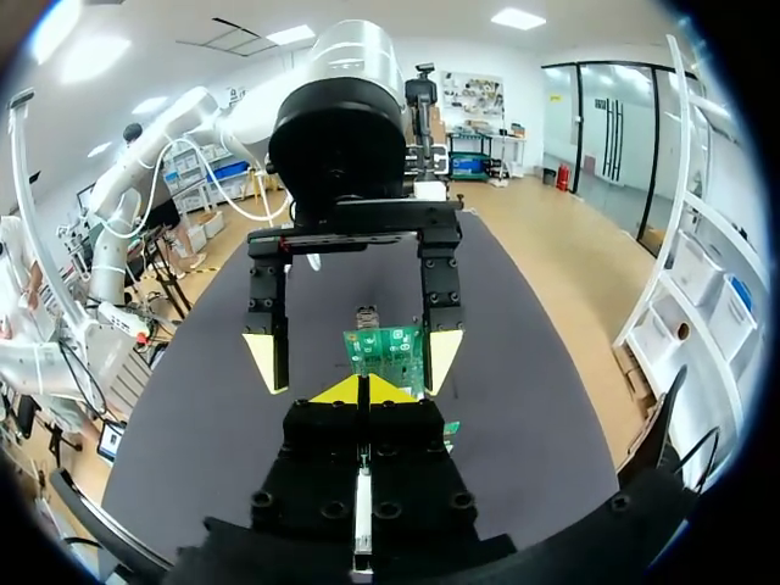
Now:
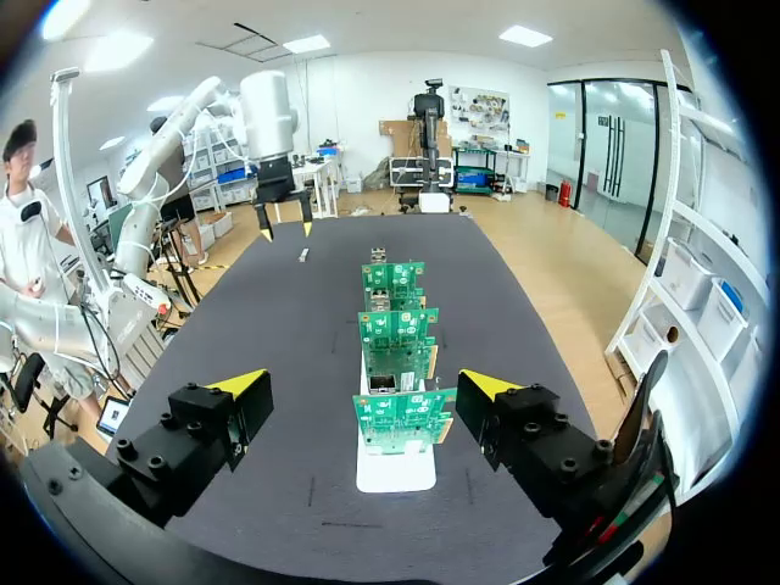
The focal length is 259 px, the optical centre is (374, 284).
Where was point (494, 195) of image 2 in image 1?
[490, 181]
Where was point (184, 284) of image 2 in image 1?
[174, 293]
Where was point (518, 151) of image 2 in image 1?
[514, 136]
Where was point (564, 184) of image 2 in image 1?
[562, 168]
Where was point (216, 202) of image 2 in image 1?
[206, 202]
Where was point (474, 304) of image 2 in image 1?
[488, 331]
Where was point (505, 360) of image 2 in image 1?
[526, 408]
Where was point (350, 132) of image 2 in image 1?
hidden
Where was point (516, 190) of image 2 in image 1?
[512, 175]
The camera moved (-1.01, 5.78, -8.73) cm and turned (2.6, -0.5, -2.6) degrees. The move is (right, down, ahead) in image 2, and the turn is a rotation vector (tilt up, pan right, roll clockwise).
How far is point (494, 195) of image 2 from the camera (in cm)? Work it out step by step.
Match in image 1: (490, 181)
Lens distortion: too large to triangulate
Depth by eye ≈ 340.0 cm
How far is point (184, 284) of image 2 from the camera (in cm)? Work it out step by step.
Match in image 1: (174, 293)
Lens distortion: too large to triangulate
Depth by eye ≈ 167.3 cm
